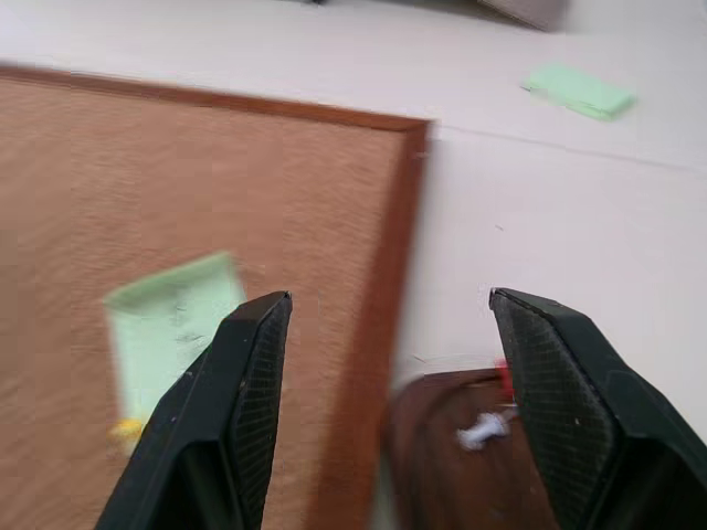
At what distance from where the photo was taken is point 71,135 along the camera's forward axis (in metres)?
0.261

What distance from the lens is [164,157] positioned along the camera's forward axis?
9.76 inches

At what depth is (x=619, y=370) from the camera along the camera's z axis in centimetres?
6.6

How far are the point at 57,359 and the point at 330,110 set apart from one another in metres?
0.209

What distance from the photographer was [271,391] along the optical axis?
8.0 cm

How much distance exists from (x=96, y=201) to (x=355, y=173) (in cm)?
13.6

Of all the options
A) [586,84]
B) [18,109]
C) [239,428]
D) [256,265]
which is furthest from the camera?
[586,84]

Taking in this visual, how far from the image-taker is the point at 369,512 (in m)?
0.125

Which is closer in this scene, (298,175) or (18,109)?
(298,175)

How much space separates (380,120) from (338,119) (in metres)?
0.027

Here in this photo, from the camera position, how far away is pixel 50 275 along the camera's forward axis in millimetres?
186

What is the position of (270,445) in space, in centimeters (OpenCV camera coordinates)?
(-1.4, 3.3, 7.9)

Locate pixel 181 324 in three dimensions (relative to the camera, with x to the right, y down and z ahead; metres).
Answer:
(-0.065, 0.023, 0.170)

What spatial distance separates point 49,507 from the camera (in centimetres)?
12.6

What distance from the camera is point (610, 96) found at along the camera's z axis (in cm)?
34.1

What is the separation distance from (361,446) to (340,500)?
0.017 metres

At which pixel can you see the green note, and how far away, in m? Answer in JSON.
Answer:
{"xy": [167, 325], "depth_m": 0.170}

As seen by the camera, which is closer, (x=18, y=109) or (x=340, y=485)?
(x=340, y=485)

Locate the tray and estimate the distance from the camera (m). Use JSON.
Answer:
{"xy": [442, 463], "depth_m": 0.137}
